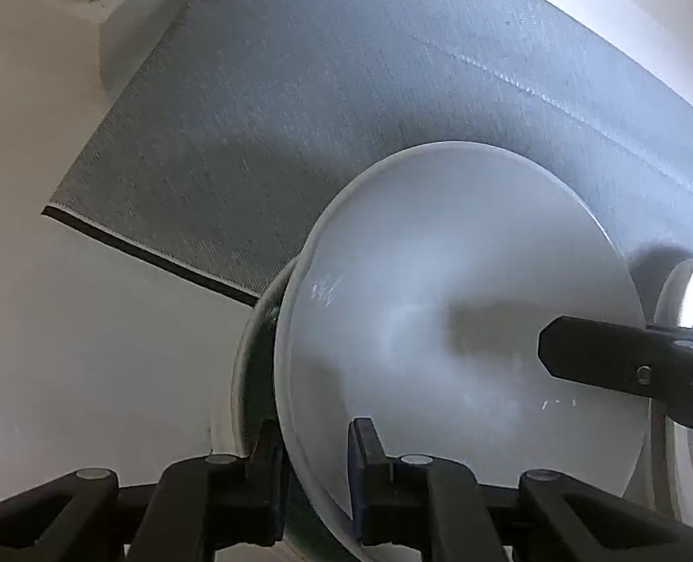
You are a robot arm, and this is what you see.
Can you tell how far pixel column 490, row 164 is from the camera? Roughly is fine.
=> I'd estimate 155 millimetres.
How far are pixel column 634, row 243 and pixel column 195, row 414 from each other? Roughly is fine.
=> Somewhere around 267 millimetres.
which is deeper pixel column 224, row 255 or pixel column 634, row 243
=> Pixel column 634, row 243 is deeper.
